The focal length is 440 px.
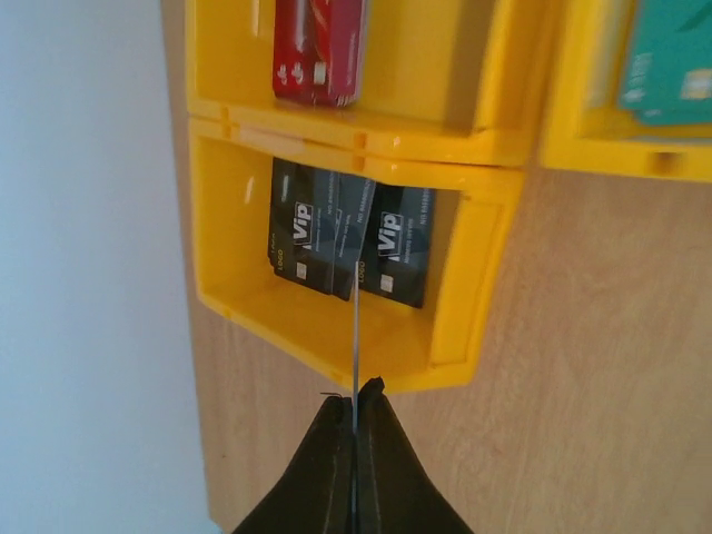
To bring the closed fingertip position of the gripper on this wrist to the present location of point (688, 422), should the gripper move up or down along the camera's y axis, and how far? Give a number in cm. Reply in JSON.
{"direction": "down", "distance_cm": 4.3}

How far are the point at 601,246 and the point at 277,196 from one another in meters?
0.199

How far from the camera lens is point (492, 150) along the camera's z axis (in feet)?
0.613

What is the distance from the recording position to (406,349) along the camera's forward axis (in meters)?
0.250

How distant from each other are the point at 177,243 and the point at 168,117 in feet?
0.387

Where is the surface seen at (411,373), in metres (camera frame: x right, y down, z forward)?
(0.031, 0.058, 0.231)

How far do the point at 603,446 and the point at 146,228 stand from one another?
0.388 m

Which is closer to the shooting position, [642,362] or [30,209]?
[642,362]

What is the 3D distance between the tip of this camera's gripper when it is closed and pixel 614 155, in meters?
0.111

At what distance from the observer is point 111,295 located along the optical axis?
0.386 m

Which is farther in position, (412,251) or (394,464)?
(412,251)

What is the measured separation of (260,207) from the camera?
30.3 cm

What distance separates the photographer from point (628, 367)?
218 millimetres

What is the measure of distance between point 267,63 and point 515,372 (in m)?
0.241

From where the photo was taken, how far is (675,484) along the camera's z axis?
21.9cm

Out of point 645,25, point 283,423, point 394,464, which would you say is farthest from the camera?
point 283,423

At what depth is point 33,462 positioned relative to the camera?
0.366 metres

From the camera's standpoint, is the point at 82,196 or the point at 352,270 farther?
the point at 82,196

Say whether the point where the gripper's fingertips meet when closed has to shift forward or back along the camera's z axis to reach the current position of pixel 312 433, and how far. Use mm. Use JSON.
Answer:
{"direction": "back", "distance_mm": 22}

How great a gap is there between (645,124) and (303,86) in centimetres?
18.1

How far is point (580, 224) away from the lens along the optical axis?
215 mm

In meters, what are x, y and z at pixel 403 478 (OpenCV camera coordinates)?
(0.007, 0.030, 0.060)

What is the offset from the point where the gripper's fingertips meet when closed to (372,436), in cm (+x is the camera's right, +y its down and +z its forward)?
(0.3, -0.5, -2.3)

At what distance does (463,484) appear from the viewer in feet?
0.984

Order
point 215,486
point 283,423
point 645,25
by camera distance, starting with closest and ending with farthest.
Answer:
1. point 645,25
2. point 283,423
3. point 215,486

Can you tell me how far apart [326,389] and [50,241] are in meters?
0.247

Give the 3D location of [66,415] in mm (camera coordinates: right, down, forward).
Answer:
(-251, 133, 379)
